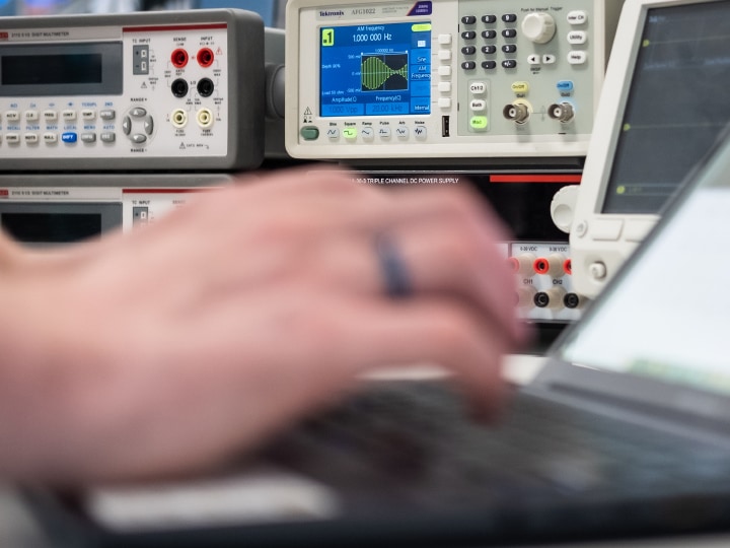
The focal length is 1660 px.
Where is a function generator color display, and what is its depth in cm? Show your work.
Location: (376, 69)
Opposite edges: (321, 78), (431, 61)
Size in pixels = sqrt((431 - 321)^2 + (78 - 61)^2) = 111 px
True size ≈ 8.5 cm
Distance from the camera = focal length * true size / size in pixels = 1660 * 8.5 / 111 = 127.1 cm
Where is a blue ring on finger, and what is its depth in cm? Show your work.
Location: (392, 268)
Opposite edges: (381, 235), (403, 297)
Size in pixels = sqrt((403 - 381)^2 + (297 - 235)^2) = 66 px
True size ≈ 2.1 cm
Distance from the camera = focal length * true size / size in pixels = 1660 * 2.1 / 66 = 52.8 cm
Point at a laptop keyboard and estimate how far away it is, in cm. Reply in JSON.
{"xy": [512, 448], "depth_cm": 52.5}
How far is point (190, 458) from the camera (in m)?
0.479
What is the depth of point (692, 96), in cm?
99.2
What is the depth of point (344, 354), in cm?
49.5
